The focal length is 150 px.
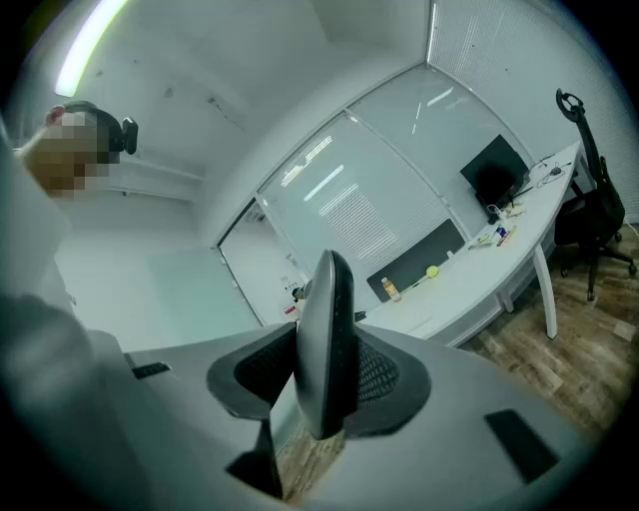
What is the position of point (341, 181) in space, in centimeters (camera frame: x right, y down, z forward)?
(18.0, -58.8, 117.5)

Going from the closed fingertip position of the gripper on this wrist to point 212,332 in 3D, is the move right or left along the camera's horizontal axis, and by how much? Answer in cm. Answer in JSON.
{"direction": "left", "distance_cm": 101.6}

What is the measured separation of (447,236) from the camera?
0.892 metres

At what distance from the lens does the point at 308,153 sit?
1.271 metres

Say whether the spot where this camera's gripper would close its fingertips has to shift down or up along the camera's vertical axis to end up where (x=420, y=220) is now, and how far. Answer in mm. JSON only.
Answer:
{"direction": "up", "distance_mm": 289}

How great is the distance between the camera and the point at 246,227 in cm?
290.7

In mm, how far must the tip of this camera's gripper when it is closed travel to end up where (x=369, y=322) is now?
1032

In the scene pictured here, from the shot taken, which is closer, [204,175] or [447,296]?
[447,296]

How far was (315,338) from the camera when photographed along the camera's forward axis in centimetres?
8.7

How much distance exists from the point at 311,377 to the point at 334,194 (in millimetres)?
1264

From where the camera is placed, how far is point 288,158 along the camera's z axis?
4.357 ft

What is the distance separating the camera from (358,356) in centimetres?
8.4

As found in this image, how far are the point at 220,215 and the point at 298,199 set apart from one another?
45.42 inches

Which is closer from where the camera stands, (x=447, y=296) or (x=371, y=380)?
(x=371, y=380)

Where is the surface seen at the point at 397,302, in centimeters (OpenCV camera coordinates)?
(54.1, 35.5, 95.5)

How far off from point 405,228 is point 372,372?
1.156 m

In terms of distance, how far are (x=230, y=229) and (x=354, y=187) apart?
1.523 meters

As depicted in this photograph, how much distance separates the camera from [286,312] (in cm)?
232.4

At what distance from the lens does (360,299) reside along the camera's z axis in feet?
3.842

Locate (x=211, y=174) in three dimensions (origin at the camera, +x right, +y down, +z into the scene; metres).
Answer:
(-1.583, -1.133, 1.768)

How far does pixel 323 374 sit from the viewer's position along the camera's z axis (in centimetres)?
7.2

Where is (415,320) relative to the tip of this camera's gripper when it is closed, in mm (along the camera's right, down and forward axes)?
(488, 294, 541)

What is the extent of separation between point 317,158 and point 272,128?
2.531 ft

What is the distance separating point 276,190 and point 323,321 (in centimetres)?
154.5

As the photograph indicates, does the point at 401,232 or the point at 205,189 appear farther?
the point at 205,189

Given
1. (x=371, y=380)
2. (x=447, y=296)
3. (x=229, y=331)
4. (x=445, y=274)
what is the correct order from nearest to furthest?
(x=371, y=380), (x=447, y=296), (x=445, y=274), (x=229, y=331)

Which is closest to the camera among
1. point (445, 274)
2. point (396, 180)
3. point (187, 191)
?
point (445, 274)
